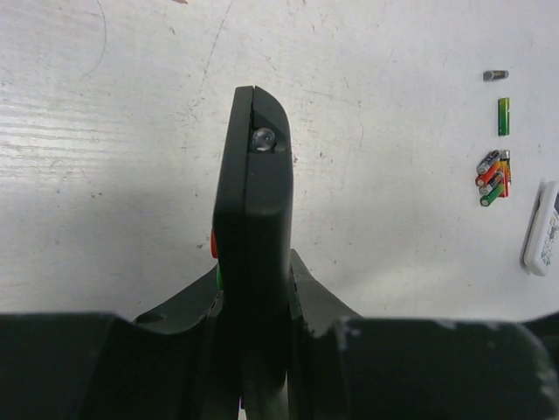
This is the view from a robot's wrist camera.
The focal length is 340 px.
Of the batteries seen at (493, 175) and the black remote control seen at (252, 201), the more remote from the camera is the batteries.
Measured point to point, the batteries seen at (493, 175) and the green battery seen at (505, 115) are 73mm apart.
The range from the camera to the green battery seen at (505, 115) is 393mm.
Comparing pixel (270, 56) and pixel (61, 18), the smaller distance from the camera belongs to pixel (61, 18).
